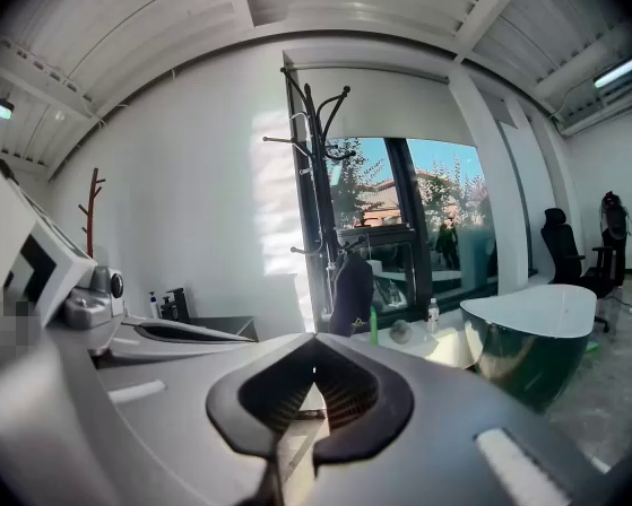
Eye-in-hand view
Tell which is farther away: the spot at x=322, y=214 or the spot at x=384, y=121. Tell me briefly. the spot at x=384, y=121
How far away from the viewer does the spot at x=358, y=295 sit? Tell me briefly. Somewhere near 0.438 m.
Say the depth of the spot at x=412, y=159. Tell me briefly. Estimated at 1.023 m.
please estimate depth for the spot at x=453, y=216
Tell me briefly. 1.139 m.
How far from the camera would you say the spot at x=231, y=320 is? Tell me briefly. Close to 0.748 m.
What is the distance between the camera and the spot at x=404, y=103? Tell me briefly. Around 0.974 m.
